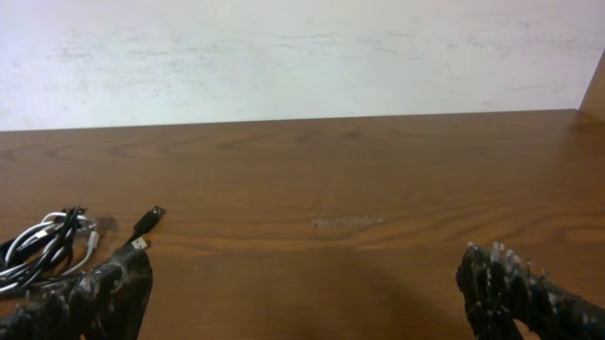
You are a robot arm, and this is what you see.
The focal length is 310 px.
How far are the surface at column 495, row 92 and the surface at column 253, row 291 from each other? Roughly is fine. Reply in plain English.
It's about 580 mm.
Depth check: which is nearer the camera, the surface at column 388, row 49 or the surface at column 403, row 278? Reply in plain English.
The surface at column 403, row 278 is the nearer one.
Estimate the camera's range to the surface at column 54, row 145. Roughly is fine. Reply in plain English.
Approximately 551 mm.
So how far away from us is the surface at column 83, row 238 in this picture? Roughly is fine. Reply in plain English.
347 mm from the camera.
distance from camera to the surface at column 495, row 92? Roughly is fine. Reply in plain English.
Depth: 585 mm.
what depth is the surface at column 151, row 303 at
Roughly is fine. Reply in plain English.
Around 273 mm.
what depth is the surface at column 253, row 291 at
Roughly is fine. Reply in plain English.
The camera is 281 mm from the surface at column 253, row 291.
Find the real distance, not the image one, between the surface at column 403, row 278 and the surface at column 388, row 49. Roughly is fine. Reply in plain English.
Best guess: 409 mm.
